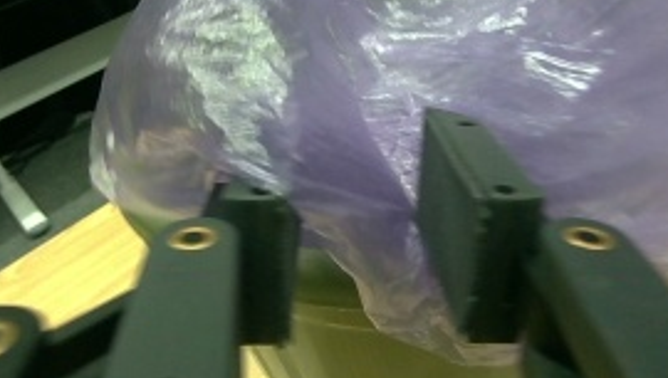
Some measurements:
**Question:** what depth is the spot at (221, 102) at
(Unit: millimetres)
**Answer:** Roughly 102 mm.

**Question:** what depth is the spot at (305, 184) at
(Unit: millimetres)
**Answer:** Roughly 98 mm.

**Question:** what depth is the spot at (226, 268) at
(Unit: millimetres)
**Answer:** Roughly 71 mm.

